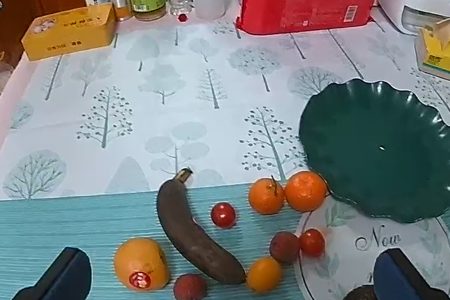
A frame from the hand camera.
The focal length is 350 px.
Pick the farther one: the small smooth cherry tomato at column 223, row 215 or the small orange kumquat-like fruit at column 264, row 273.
the small smooth cherry tomato
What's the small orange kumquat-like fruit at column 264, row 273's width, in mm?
around 36 mm
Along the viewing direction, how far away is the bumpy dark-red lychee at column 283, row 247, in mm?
around 331 mm
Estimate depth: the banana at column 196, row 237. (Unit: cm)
around 33.3 cm
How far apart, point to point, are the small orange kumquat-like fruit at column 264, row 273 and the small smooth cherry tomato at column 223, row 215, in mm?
around 79 mm
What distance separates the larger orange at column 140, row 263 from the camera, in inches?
around 11.8 in
